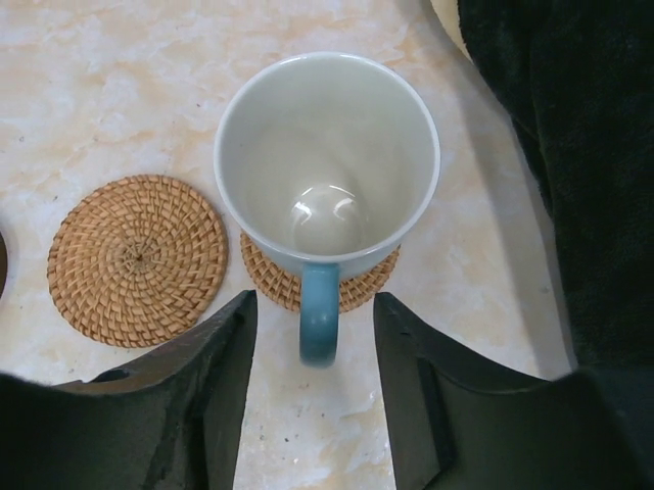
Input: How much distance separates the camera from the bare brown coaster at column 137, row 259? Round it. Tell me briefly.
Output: 0.24 m or so.
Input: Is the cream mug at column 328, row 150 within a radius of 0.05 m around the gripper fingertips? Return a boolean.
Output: False
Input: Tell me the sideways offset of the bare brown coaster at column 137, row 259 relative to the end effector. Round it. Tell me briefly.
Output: Roughly 0.11 m to the left.
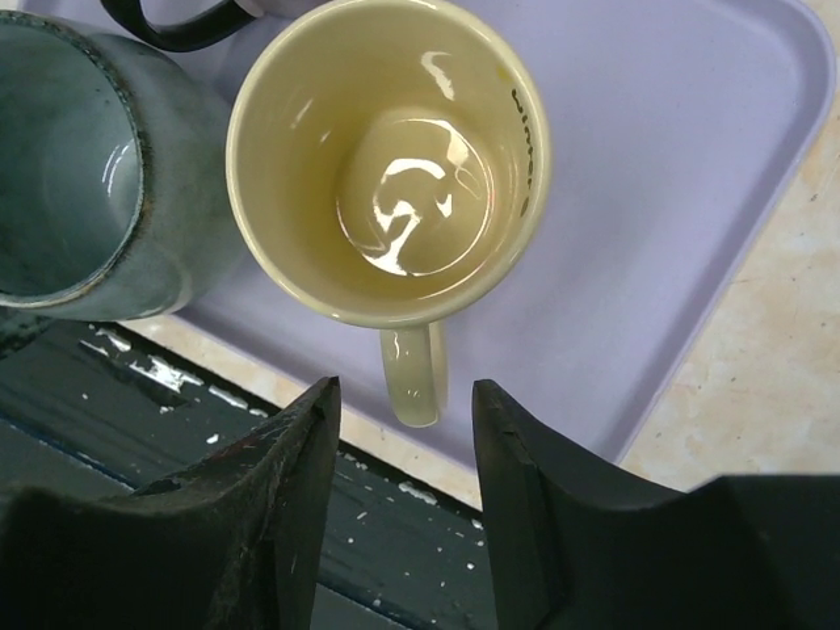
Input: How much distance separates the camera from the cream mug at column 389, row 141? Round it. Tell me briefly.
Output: 0.16 m or so.
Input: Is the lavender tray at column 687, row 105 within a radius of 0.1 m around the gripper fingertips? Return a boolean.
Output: False
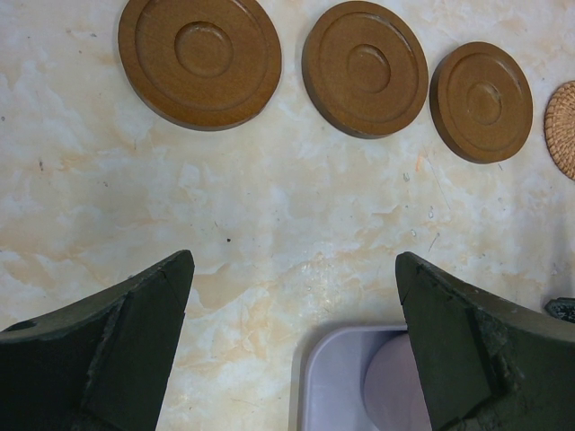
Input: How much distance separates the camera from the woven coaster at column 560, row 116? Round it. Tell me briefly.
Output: 0.35 m or so.
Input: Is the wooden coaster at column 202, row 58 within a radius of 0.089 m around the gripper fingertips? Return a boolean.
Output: False
